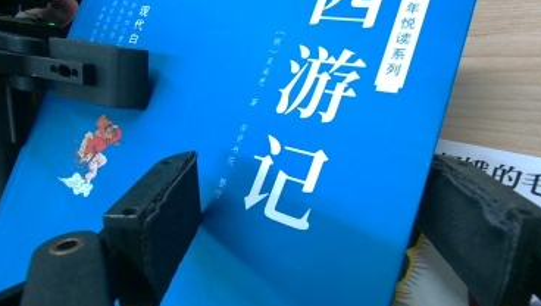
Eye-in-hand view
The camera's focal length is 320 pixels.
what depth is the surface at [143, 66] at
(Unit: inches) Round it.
5 in
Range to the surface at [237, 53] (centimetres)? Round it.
11 cm
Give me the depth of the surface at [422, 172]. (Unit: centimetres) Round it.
7 cm
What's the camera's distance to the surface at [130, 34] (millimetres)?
157 mm
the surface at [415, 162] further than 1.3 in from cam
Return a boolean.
True
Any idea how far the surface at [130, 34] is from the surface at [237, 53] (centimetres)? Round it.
8 cm
